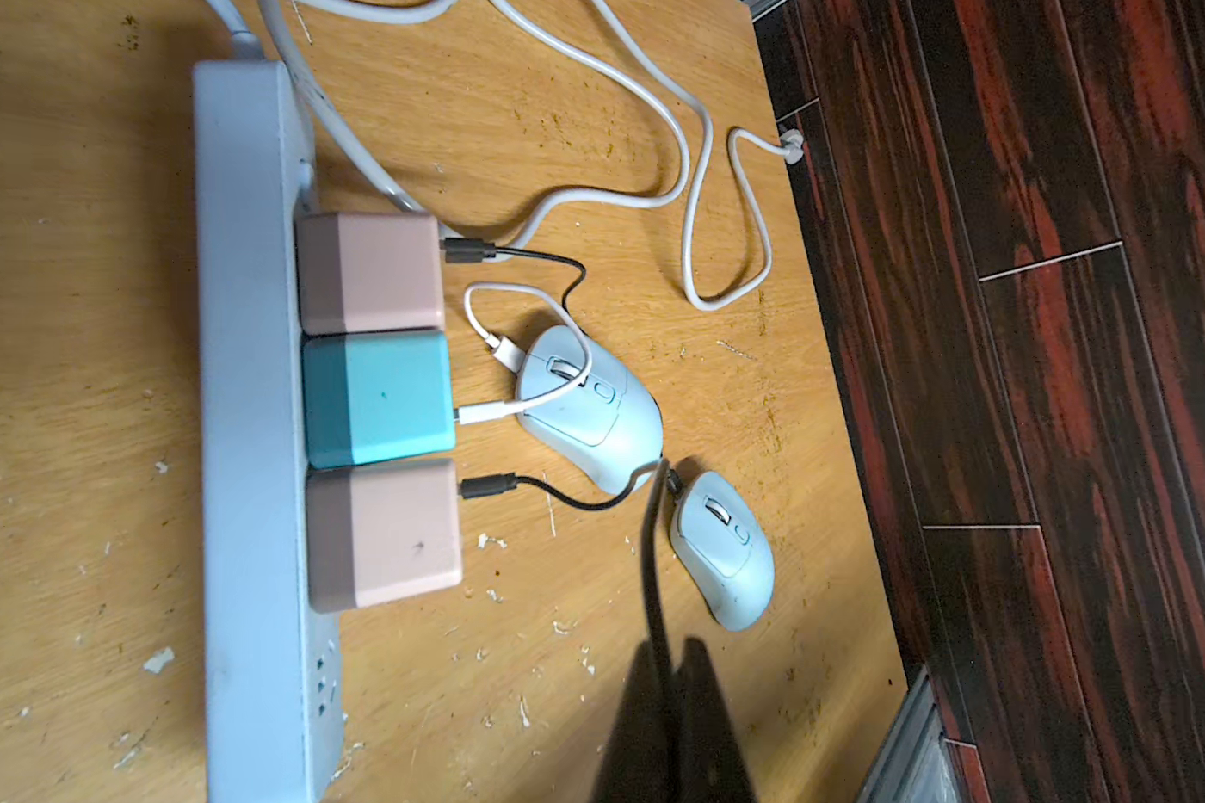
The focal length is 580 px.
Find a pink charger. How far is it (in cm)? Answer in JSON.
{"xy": [383, 515], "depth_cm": 18.2}
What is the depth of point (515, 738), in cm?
26.9
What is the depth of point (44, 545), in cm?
16.9
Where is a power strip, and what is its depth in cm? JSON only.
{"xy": [274, 644], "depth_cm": 16.6}
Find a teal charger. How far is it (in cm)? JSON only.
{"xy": [377, 379], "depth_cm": 18.7}
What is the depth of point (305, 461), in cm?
17.8
